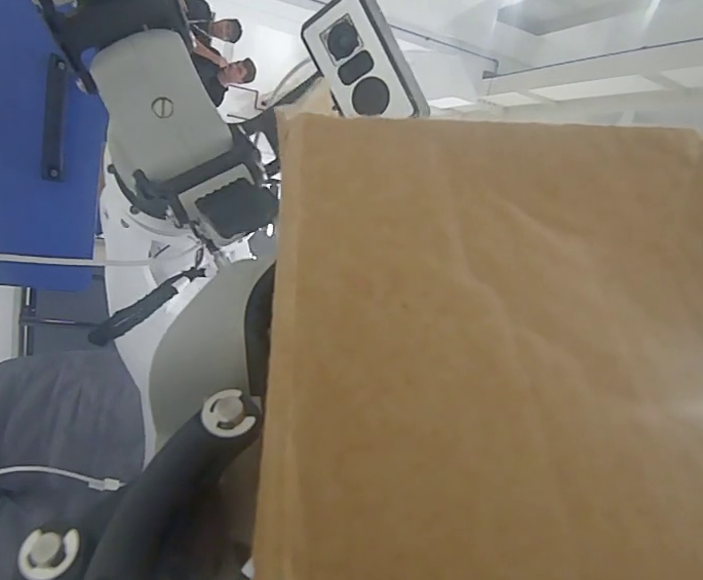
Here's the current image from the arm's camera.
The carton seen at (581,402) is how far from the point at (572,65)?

approximately 258 inches

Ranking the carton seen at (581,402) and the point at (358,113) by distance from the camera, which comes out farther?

the point at (358,113)

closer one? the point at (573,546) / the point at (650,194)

the point at (573,546)

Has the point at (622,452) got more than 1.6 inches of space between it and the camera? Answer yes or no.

yes

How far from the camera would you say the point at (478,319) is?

approximately 3 inches

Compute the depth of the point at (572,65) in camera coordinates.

approximately 222 inches

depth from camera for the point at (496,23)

approximately 245 inches

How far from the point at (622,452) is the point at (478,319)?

approximately 1 inch

